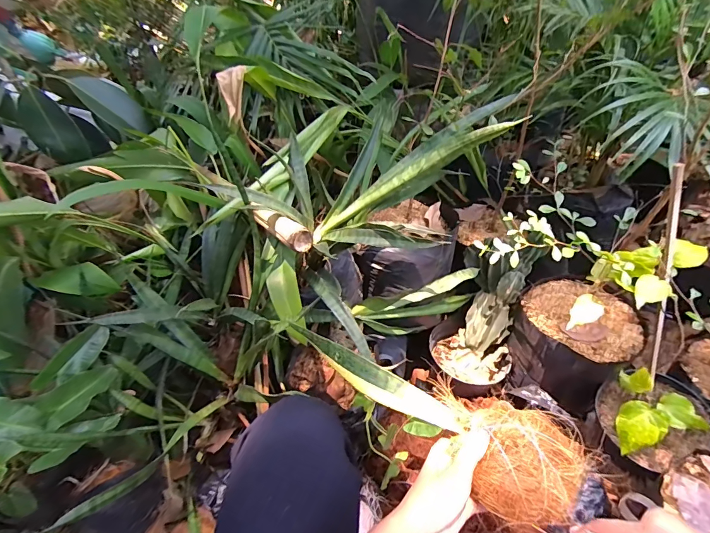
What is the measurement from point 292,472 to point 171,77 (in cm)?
121.7

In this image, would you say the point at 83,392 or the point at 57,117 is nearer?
the point at 83,392

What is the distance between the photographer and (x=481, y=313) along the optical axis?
818mm

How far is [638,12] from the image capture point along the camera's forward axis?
0.778 m

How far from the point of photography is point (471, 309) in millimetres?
840

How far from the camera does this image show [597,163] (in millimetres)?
1016

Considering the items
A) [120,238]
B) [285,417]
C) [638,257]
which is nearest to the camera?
[285,417]

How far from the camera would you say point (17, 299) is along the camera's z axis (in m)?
0.787

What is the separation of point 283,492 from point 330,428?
7.6cm

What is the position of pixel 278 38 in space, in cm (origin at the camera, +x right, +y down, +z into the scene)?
(-16.7, -50.1, 82.4)

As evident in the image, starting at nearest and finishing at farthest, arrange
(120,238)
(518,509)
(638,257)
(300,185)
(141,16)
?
(518,509)
(638,257)
(300,185)
(120,238)
(141,16)

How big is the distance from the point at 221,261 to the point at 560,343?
64.3cm

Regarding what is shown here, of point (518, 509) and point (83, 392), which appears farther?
point (83, 392)

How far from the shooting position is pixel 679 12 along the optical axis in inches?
30.03

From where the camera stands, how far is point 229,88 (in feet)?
2.287

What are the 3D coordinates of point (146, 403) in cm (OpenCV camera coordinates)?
(-38.8, 25.5, 69.7)

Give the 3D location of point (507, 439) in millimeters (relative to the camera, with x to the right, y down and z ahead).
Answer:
(142, 162, 350)

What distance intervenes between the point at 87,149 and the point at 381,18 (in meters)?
0.847

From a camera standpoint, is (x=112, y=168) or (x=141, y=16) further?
(x=141, y=16)

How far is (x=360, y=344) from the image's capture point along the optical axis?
1.728 feet

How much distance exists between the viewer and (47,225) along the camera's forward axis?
0.743 m

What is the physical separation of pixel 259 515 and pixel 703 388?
0.768m

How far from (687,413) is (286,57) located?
97.3 centimetres
